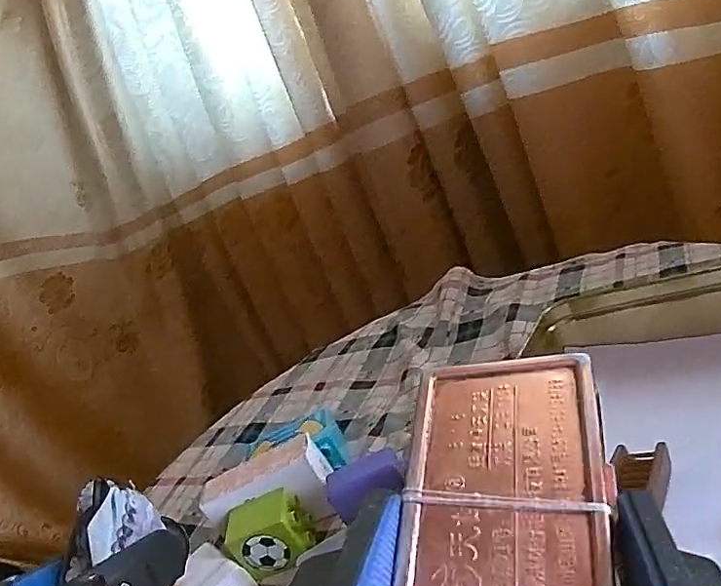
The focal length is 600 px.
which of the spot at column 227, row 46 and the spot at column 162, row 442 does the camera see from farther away That's the spot at column 162, row 442.
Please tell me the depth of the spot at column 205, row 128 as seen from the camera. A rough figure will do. 116 cm.
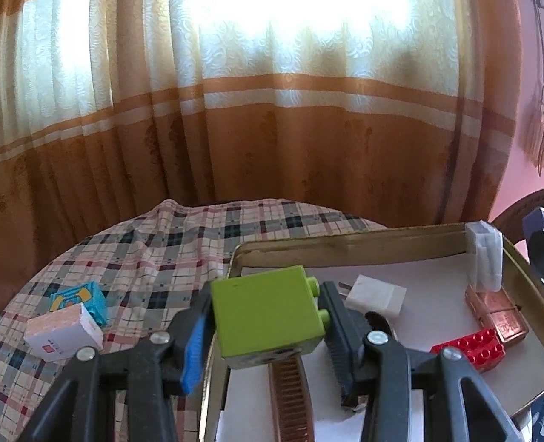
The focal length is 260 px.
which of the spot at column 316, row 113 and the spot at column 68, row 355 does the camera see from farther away That's the spot at column 316, row 113.
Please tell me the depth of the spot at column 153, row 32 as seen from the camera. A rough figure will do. 45 cm.
